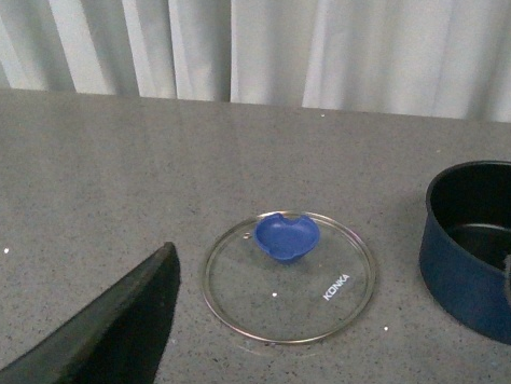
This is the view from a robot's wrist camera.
Prompt: Is the pot at (491,207) right of the gripper or left of it?
Response: right

Prompt: Along the gripper's pointing direction, would the pot at (491,207) lie beyond a 70 centimetres advance? True or false?
Response: false

